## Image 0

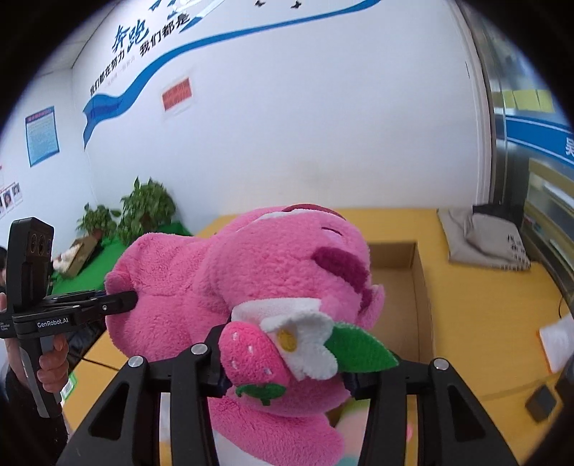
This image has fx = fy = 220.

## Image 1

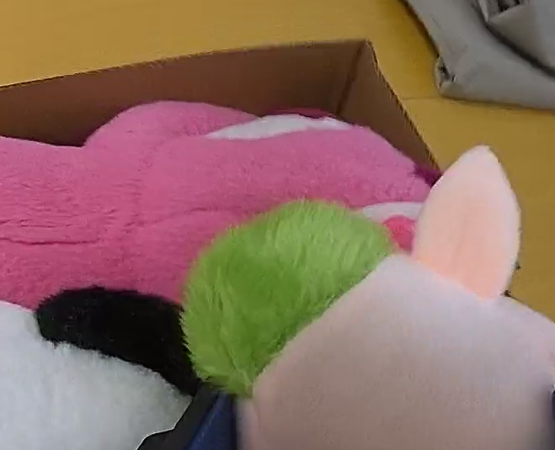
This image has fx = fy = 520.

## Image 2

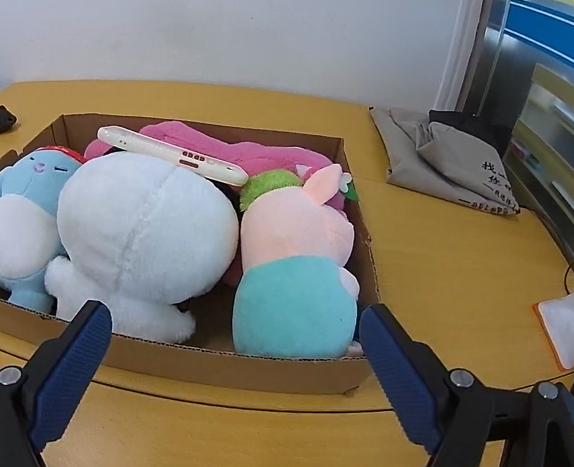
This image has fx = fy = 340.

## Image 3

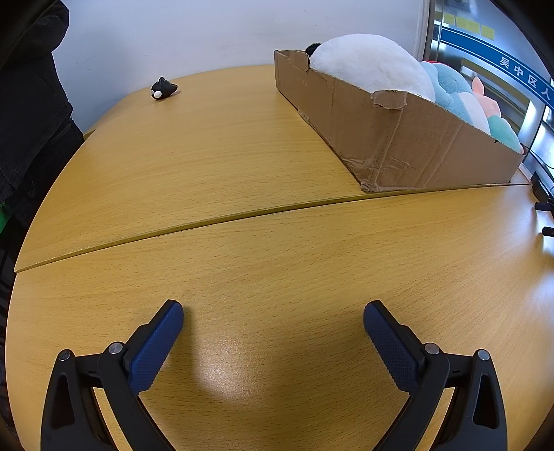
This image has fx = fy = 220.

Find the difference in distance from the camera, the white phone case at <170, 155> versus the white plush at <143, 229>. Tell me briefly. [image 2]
5.6 centimeters, approximately.
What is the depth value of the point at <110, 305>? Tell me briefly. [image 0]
Approximately 15.0 centimeters.
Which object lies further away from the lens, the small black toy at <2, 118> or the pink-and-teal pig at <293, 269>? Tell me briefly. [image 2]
The small black toy.
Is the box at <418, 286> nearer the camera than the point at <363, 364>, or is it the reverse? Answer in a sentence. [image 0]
The point at <363, 364> is in front.
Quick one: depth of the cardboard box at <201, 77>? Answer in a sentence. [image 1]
The cardboard box at <201, 77> sits about 28.2 centimeters away.
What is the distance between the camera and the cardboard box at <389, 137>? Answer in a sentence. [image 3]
The camera is 13.3 centimeters from the cardboard box at <389, 137>.
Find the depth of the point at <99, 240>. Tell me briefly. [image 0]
Around 129.2 centimeters.
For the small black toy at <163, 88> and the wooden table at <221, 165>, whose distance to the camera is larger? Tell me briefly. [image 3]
Probably the small black toy.
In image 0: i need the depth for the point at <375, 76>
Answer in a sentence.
It's about 59.9 centimeters away.
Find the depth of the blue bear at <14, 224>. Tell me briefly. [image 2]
Roughly 24.7 centimeters.
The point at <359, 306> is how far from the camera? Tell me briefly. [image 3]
Close to 11.3 centimeters.
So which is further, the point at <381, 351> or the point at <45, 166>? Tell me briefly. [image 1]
The point at <45, 166>.
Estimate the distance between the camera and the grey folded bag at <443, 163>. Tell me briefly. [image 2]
Roughly 60.3 centimeters.
